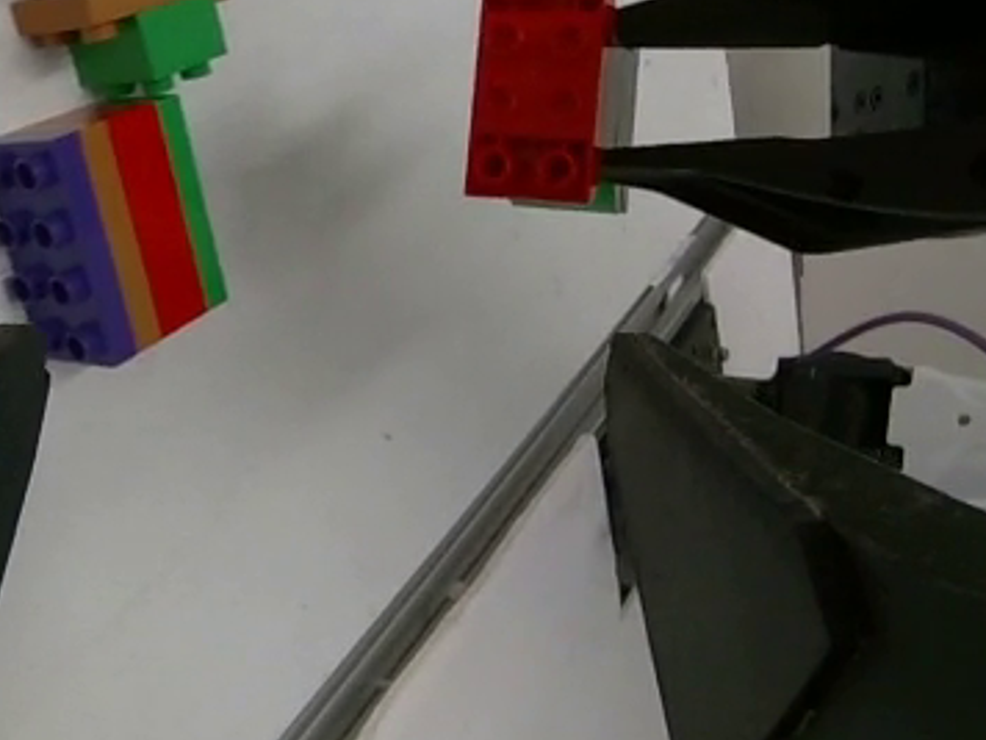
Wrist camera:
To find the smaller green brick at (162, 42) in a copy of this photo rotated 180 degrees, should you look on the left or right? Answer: right
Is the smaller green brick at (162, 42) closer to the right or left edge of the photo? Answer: left
